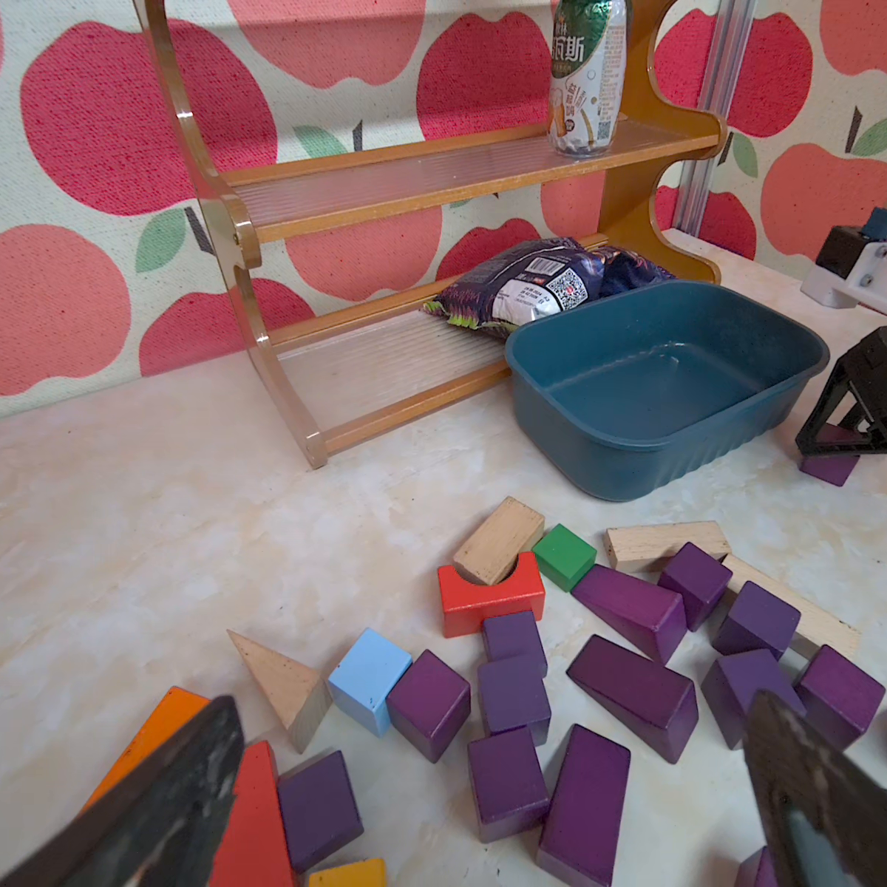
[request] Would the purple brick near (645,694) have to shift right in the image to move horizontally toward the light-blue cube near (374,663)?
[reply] no
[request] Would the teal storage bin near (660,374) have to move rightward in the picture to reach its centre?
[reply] no
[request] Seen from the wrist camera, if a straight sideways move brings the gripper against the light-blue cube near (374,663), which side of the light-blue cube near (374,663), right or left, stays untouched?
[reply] left
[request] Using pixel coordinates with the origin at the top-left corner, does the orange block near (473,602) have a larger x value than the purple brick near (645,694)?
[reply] no
